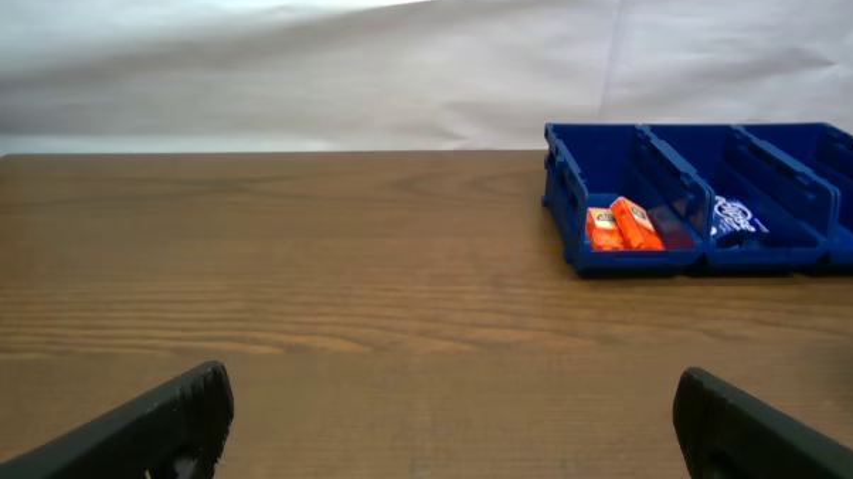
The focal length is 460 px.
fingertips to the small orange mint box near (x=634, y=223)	13.5 inches.
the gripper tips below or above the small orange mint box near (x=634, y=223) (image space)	Below.
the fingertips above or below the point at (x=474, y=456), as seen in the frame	Above.
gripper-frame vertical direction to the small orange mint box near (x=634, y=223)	Down.
